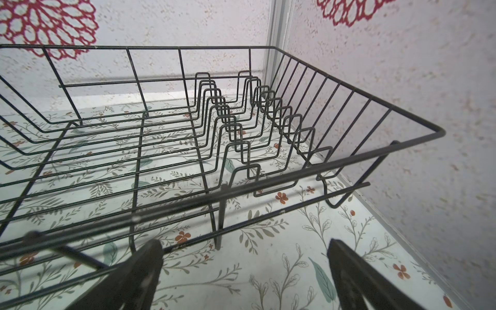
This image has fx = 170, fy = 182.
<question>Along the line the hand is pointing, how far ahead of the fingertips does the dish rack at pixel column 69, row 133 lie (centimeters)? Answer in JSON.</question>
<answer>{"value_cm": 22.1}</answer>
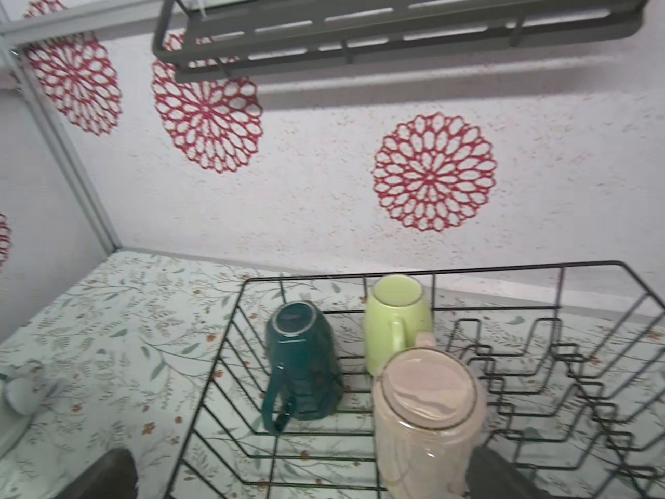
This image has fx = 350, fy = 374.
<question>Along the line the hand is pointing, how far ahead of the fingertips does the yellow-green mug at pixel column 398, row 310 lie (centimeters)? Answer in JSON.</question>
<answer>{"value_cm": 24.7}</answer>
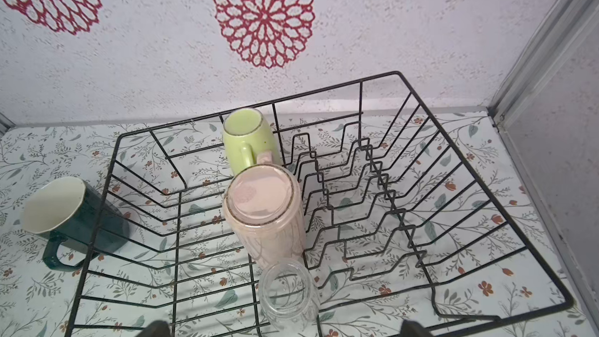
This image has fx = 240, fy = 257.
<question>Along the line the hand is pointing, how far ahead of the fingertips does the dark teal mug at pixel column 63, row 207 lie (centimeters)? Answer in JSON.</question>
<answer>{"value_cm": 23.1}</answer>
